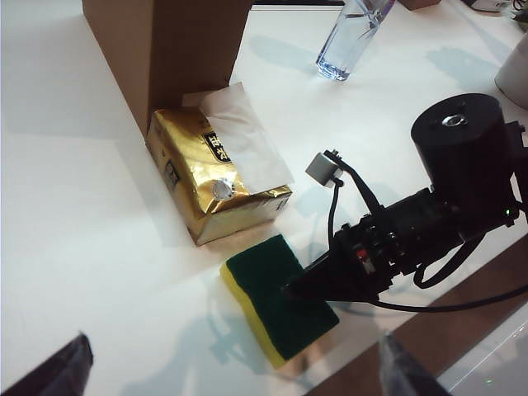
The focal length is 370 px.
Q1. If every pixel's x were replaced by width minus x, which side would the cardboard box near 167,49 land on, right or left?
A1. right

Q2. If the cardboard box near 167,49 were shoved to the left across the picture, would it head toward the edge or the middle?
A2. the edge

